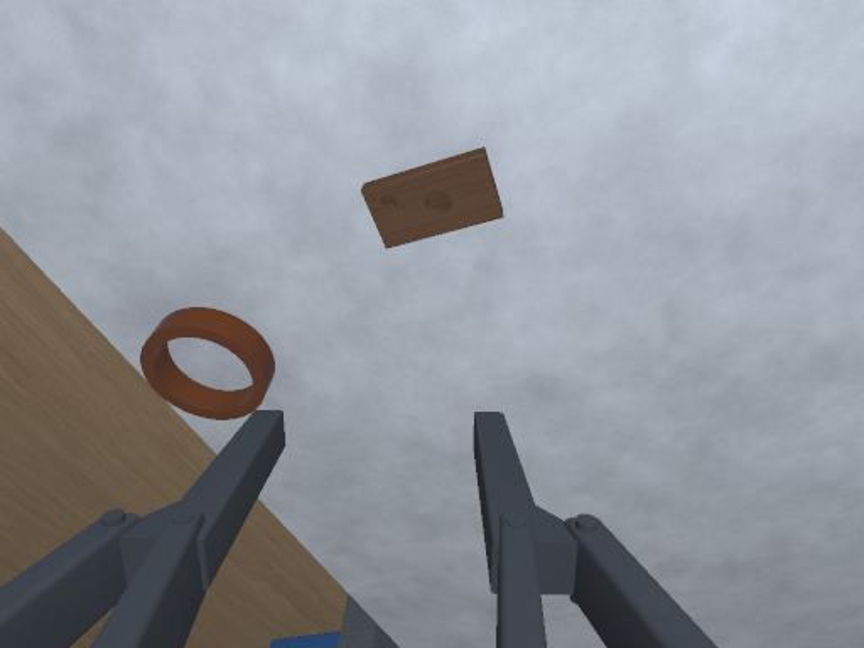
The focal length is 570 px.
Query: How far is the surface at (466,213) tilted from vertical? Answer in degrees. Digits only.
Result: 90
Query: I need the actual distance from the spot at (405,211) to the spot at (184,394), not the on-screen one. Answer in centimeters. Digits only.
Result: 24.7
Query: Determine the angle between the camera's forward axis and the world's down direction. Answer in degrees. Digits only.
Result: 37
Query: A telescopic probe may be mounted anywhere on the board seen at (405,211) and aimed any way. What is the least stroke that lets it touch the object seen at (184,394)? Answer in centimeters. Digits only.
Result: 13.4
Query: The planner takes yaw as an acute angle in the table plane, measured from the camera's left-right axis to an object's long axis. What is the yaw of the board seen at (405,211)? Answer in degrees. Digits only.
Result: 19
